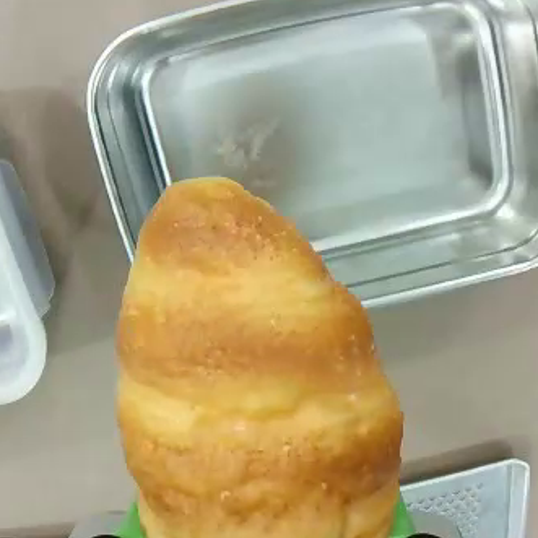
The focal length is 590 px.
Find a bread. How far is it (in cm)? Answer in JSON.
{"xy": [255, 441], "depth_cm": 9.0}
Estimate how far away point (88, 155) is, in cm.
26.1
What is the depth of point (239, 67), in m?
0.244
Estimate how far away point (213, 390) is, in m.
0.092
